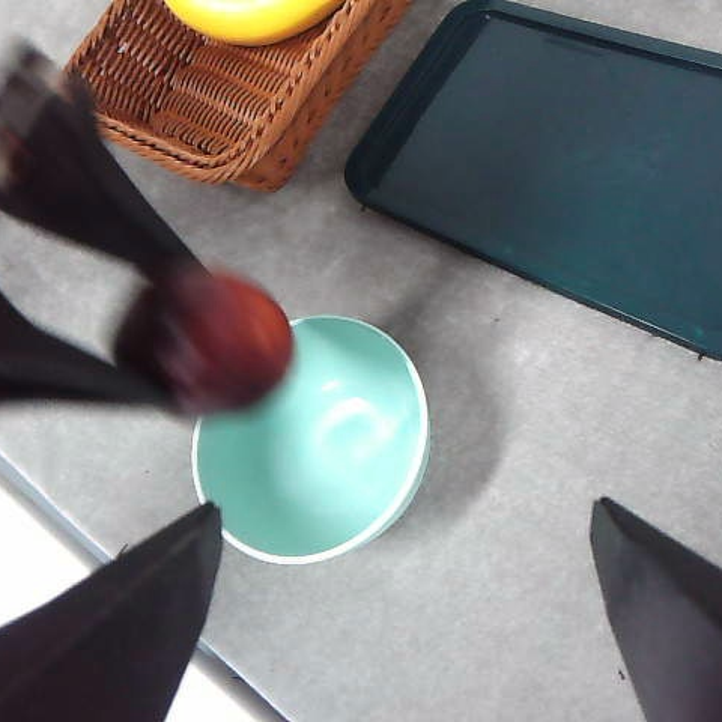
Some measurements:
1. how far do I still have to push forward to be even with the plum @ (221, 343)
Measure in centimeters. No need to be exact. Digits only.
9
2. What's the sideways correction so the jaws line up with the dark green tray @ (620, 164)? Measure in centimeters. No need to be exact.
right 12
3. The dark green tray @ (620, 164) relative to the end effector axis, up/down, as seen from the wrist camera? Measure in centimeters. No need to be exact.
up 4
